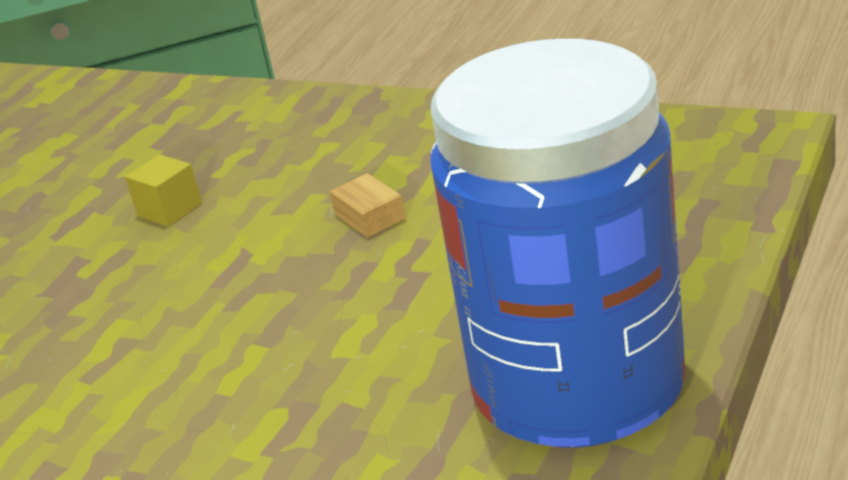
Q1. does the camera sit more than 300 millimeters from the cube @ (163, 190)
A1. Yes

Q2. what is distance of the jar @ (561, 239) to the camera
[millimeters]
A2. 388 millimeters

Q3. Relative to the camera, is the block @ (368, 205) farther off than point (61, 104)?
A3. No

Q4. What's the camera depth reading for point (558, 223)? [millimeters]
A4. 385 millimeters

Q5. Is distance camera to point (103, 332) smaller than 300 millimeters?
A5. No

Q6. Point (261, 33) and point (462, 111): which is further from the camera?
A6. Point (261, 33)

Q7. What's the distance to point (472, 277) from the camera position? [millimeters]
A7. 412 millimeters

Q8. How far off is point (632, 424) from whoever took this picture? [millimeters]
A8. 431 millimeters

